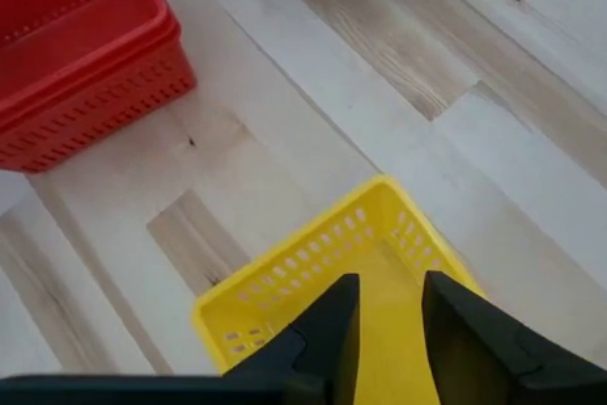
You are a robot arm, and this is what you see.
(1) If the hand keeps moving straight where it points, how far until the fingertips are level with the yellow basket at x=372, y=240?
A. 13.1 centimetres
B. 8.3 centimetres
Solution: A.
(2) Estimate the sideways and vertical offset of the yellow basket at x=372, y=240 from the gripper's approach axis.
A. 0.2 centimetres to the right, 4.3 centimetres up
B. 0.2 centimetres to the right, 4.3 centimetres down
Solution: B.
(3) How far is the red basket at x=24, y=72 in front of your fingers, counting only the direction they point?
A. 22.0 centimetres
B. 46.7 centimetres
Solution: A.
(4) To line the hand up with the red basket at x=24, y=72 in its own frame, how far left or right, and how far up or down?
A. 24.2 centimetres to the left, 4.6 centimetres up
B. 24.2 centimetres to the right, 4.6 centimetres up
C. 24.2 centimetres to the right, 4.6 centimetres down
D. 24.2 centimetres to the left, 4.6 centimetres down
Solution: A.
